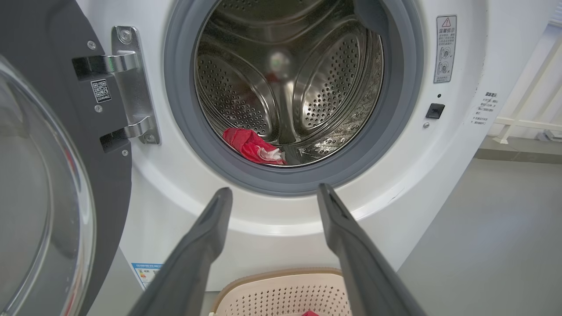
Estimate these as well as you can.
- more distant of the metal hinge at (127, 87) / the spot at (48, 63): The metal hinge at (127, 87).
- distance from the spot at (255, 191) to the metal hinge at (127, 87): 21.7 cm.
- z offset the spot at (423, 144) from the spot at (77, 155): 15.0 cm.
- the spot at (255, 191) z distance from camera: 34.4 cm.
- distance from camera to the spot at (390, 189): 35.7 cm.
